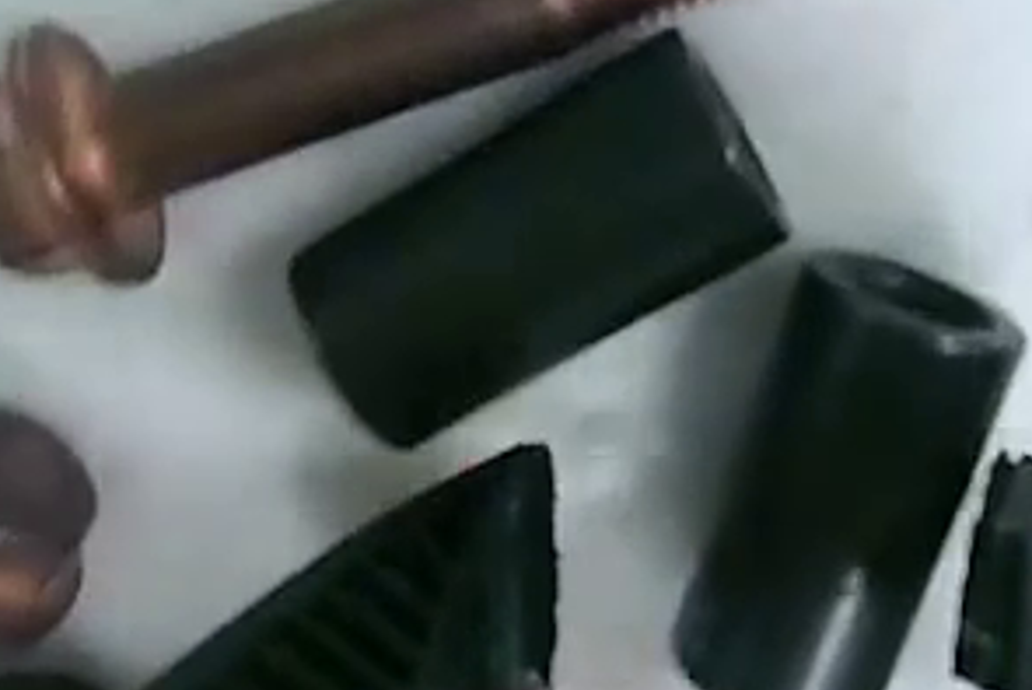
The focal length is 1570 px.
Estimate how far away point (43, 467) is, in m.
0.13
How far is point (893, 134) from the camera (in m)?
0.12
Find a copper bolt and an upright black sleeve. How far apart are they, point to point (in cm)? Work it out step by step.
Copper bolt: pixel (442, 40), depth: about 11.4 cm
Upright black sleeve: pixel (844, 499), depth: about 11.7 cm
Gap across the image: about 4.5 cm
Depth gap = 11.7 - 11.4 = 0.3 cm
Straight-line distance = sqrt(gap across the image^2 + depth gap^2) = sqrt(4.5^2 + 0.3^2) = 4.5 cm
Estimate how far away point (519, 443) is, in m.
0.12
